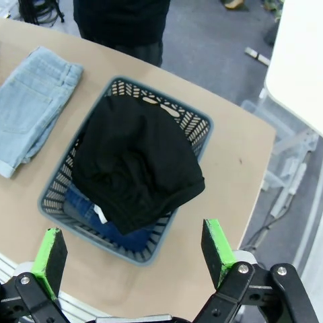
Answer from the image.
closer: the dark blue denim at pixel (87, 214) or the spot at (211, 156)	The dark blue denim at pixel (87, 214)
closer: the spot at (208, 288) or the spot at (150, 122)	The spot at (150, 122)
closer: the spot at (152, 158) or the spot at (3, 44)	The spot at (152, 158)
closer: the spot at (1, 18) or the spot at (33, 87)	The spot at (33, 87)
